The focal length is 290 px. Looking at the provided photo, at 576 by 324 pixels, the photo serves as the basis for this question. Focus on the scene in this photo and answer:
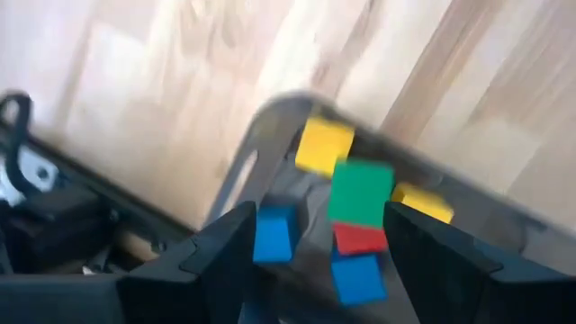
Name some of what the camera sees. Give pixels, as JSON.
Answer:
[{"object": "clear grey tray", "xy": [261, 135]}]

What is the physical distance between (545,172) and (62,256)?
0.33 meters

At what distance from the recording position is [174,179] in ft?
0.80

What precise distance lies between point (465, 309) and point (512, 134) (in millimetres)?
172

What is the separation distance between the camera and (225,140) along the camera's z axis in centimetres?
22.7

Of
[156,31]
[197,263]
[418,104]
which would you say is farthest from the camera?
[156,31]

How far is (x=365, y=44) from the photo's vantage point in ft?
0.64

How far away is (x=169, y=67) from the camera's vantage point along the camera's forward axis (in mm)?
226

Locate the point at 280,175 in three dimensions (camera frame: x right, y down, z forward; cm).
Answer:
(-0.7, 0.8, 22.4)

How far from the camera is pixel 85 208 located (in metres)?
0.21

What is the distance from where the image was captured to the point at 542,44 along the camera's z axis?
6.94 inches

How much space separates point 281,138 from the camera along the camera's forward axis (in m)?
0.22

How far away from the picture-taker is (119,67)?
0.23 m

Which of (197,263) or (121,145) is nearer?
(197,263)

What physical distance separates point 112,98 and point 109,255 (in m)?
0.13

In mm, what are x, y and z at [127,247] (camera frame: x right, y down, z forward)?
(-143, 73, 255)

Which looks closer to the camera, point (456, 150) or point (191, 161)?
point (456, 150)

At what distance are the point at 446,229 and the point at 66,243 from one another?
0.23 meters
